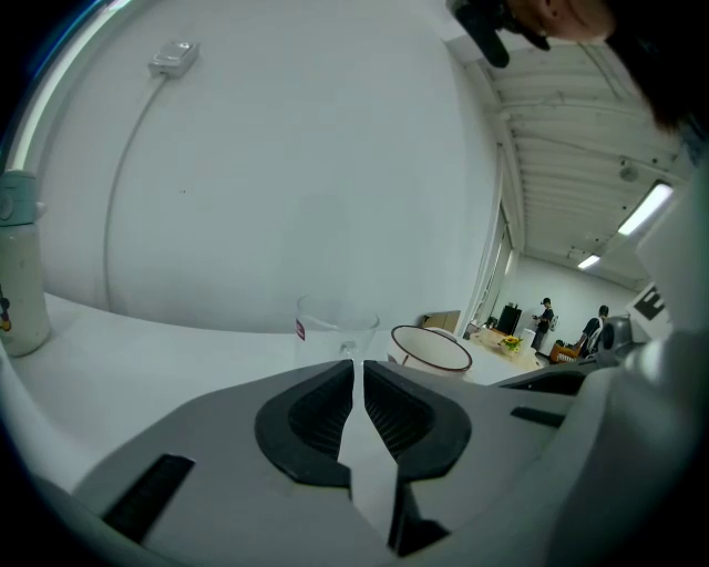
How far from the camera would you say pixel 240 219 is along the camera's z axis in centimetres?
28.0

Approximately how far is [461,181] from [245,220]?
980 mm

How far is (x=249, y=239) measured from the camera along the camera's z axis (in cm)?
30.0

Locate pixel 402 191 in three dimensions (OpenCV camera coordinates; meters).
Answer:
(0.150, -0.302, 0.497)

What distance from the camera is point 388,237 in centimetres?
51.6

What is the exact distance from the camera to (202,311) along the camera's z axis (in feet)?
0.895

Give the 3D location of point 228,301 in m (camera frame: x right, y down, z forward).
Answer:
(-0.271, 0.039, 0.304)

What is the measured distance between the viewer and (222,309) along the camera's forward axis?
298mm

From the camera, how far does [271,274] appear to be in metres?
0.346

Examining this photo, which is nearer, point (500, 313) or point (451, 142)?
point (451, 142)

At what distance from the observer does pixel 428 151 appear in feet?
1.697

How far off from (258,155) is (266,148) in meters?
0.022

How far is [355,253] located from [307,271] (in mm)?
143

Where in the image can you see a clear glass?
[335,330]

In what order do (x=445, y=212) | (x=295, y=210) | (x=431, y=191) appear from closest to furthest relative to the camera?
(x=295, y=210) → (x=431, y=191) → (x=445, y=212)

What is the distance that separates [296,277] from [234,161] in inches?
11.03

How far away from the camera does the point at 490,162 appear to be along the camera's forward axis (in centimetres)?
96.2

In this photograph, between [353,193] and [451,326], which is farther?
[451,326]
